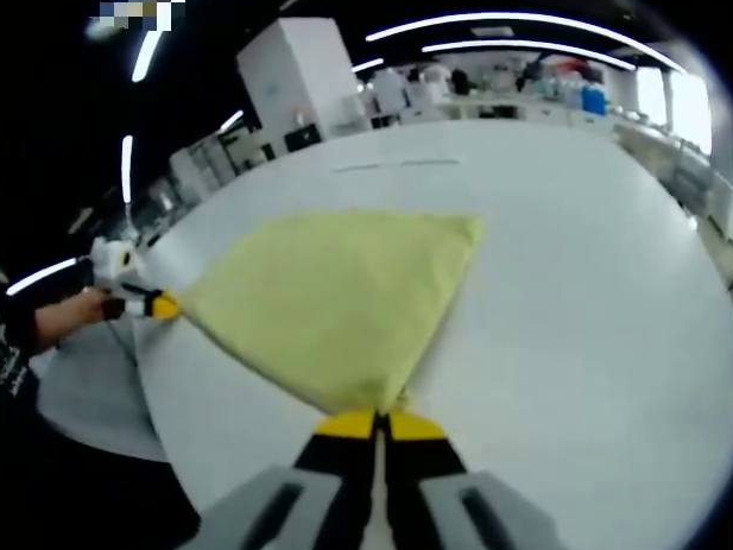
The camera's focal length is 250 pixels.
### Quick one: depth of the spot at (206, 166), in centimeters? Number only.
445.1

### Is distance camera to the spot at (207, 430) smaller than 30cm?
Yes.

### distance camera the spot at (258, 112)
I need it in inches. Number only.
100.7

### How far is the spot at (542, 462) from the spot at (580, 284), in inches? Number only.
5.0

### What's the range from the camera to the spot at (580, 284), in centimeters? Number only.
13.1

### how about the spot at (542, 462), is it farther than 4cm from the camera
Yes.

